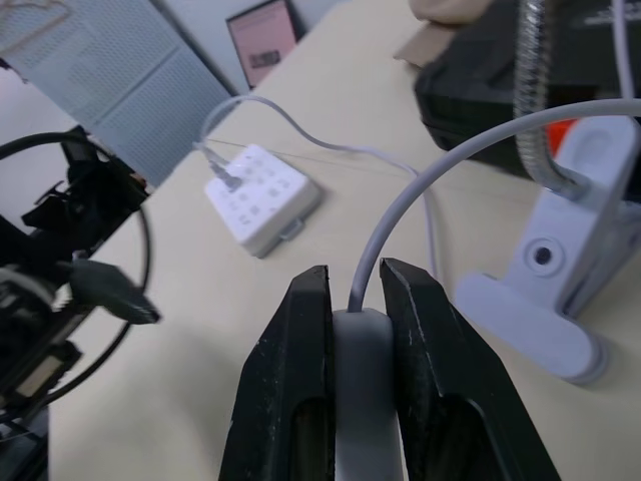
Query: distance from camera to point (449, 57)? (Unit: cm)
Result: 28.2 centimeters
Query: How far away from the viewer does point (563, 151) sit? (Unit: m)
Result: 0.184 meters
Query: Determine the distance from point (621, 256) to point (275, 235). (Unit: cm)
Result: 25.6 centimeters
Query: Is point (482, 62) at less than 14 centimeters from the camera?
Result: no
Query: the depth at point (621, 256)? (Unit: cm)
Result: 18.8 centimeters
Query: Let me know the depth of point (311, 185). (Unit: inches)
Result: 14.4 inches
